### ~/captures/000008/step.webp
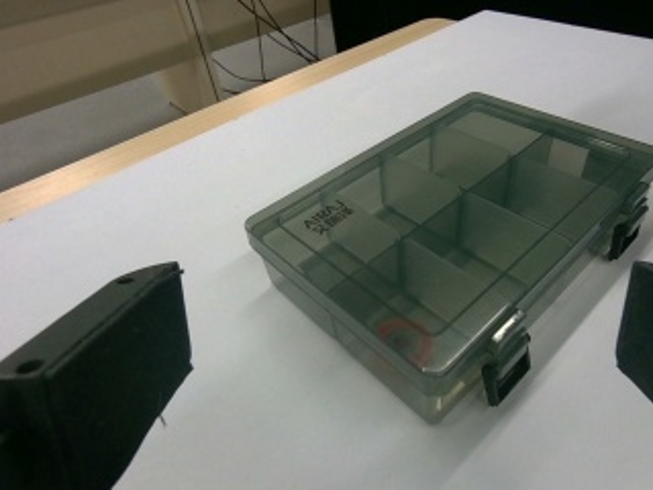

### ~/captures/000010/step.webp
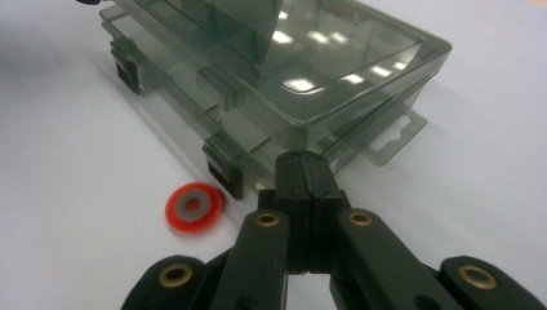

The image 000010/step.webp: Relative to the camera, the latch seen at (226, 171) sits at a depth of 13 centimetres.
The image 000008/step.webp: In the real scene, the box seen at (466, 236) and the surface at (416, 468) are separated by 13 centimetres, point to point.
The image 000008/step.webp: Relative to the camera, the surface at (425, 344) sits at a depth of 17 centimetres.
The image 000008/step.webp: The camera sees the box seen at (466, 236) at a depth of 25 centimetres.
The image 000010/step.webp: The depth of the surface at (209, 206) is 15 centimetres.
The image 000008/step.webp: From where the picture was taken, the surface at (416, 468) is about 17 centimetres away.
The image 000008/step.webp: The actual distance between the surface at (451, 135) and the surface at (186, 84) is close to 187 centimetres.
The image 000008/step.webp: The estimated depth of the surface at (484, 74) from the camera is 44 centimetres.
